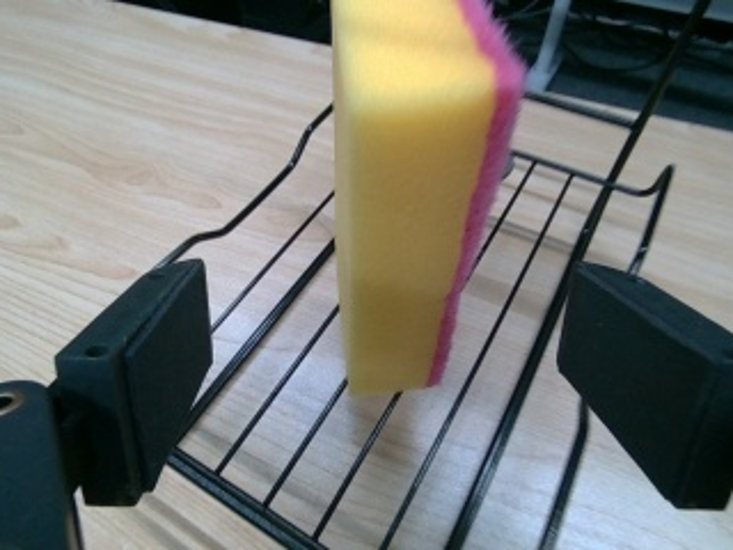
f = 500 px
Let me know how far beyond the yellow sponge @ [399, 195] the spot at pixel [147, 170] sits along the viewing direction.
about 189mm

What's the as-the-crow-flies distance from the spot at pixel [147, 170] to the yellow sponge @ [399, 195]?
about 237mm

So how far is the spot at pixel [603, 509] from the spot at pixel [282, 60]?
about 339mm

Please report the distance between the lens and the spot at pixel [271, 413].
about 196mm

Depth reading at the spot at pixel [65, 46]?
about 384mm

